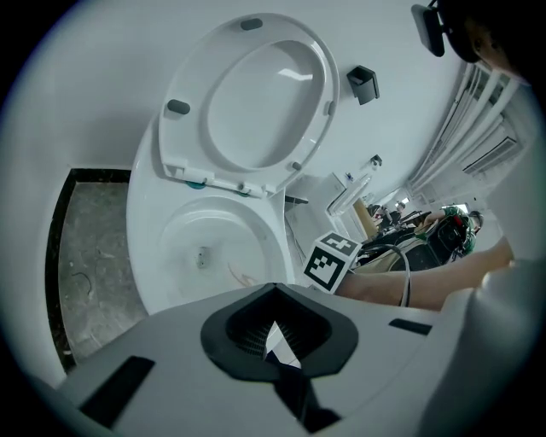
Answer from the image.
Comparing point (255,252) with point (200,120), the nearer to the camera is point (200,120).
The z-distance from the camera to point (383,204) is 290 centimeters.
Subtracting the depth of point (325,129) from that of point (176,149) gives -11 centimeters.
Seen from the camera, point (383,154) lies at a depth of 122 centimeters.
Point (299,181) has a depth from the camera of 112 centimeters.
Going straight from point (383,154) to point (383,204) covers 235 centimeters.
